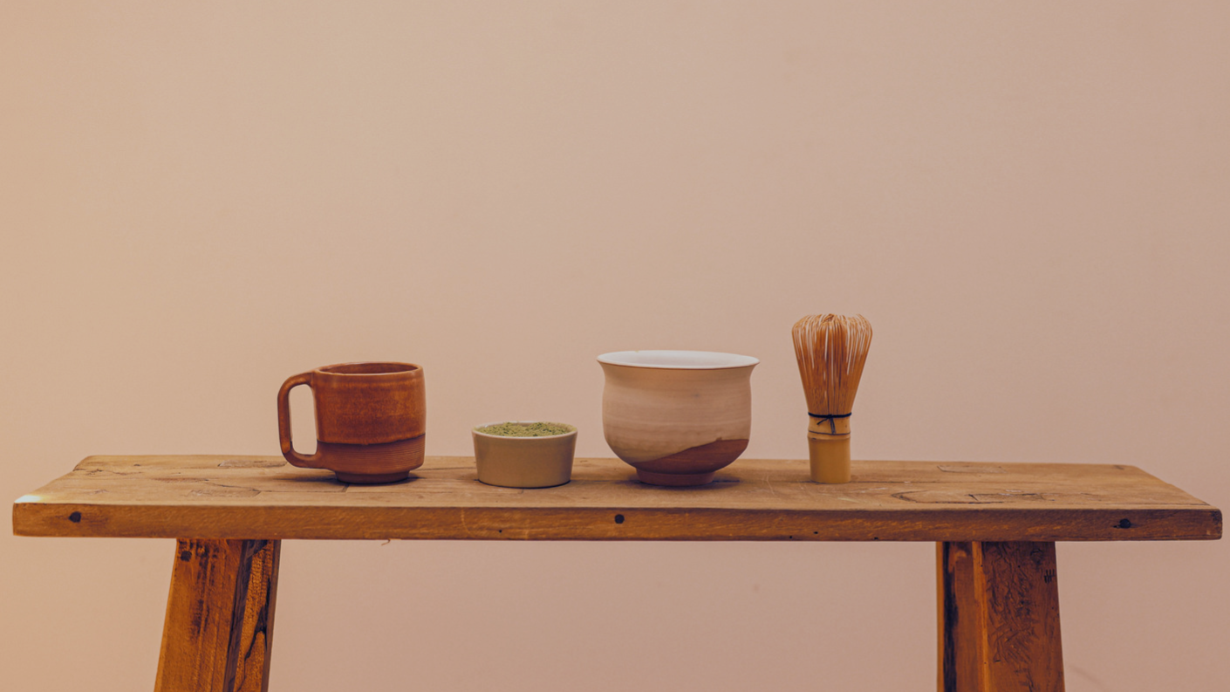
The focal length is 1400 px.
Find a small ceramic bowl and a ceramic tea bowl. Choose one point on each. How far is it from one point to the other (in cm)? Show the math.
Small ceramic bowl: at (524, 457), depth ≈ 91.6 cm
Ceramic tea bowl: at (677, 411), depth ≈ 90.7 cm
Difference in the image plane ≈ 10.4 cm
Depth difference = 91.6 − 90.7 = 0.9 cm
Total distance = √(difference in the image plane² + depth difference²) = √(10.4² + 0.9²) = 10.4 cm
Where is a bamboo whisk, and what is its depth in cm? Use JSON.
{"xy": [830, 387], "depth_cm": 93.4}
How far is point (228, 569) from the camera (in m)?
0.920
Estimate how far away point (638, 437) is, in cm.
91.7
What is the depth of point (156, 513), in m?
0.870
